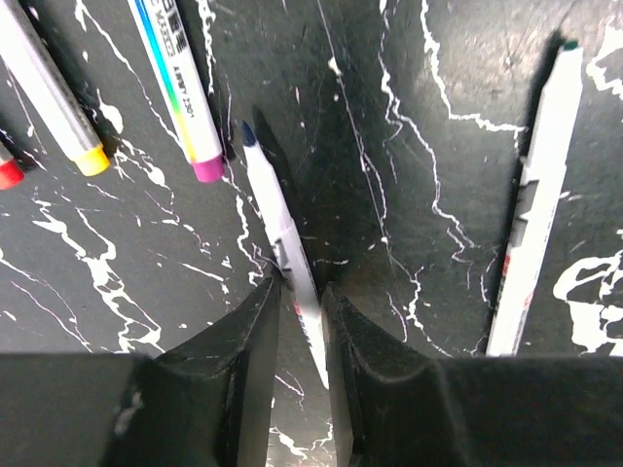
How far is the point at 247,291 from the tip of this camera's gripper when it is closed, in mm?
24

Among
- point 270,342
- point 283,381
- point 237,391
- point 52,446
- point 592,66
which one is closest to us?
point 52,446

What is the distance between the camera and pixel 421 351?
16.6cm

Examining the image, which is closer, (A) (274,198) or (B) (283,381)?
(A) (274,198)

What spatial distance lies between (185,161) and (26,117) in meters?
0.05

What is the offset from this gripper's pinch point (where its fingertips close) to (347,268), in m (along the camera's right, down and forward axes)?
(0.017, -0.007, -0.008)

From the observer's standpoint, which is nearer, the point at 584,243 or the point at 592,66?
the point at 592,66

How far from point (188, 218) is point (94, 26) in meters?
0.06

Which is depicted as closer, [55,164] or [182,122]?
[182,122]

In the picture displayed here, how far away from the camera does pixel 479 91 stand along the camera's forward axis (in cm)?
9.6

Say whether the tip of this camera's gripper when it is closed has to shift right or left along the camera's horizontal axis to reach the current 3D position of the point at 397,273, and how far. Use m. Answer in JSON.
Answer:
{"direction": "right", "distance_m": 0.036}

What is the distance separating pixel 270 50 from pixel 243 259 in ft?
0.25

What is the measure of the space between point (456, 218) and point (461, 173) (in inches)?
0.64

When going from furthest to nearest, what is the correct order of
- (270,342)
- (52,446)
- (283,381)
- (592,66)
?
(283,381) > (270,342) > (592,66) > (52,446)

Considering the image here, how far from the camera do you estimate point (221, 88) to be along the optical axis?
106 millimetres

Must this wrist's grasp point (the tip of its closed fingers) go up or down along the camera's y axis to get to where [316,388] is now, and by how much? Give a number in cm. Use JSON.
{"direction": "down", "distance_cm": 6.0}

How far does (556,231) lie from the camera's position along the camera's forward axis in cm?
11.9

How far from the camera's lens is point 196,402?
0.05 meters

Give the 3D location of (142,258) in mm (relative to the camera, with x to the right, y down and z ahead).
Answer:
(-66, 9, 155)

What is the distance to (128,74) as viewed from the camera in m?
0.11

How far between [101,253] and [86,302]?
39 mm

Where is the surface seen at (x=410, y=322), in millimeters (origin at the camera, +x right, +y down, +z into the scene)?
(43, 35, 155)

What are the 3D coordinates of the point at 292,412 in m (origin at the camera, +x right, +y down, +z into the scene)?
(-0.007, 0.101, 0.218)

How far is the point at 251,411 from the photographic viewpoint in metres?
0.08

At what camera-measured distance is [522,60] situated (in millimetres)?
91

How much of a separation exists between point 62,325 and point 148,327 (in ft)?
0.17

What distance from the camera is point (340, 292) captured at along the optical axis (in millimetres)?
123
